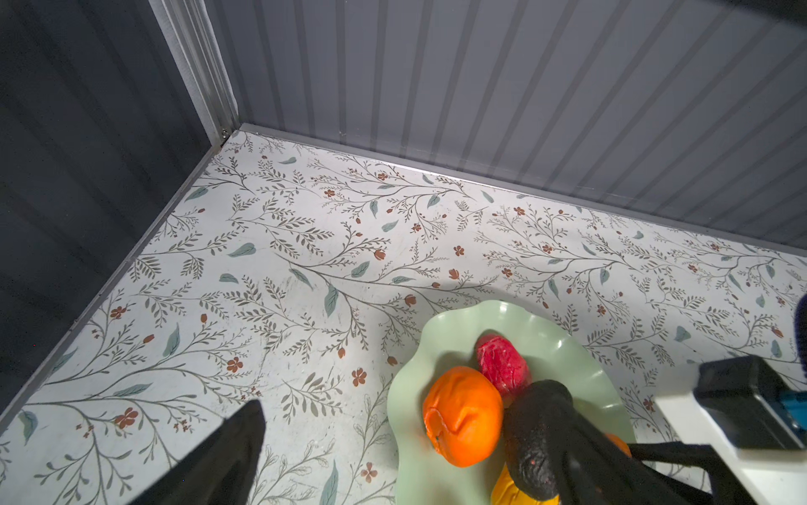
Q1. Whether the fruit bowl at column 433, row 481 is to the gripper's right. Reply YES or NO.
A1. YES

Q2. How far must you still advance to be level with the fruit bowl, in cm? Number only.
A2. 6.2

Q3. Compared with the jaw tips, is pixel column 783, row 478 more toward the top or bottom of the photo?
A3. bottom

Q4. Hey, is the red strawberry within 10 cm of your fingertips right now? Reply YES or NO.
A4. NO

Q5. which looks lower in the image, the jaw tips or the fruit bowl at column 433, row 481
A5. the fruit bowl at column 433, row 481

